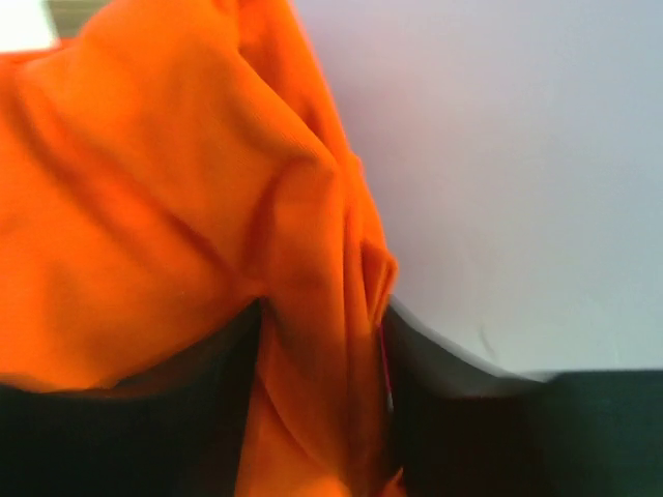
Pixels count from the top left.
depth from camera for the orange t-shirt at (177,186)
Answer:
12.7cm
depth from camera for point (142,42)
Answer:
12.4cm
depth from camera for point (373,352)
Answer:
11.8cm
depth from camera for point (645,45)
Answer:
14.3cm
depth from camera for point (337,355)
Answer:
11.7cm
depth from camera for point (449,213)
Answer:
20.7cm
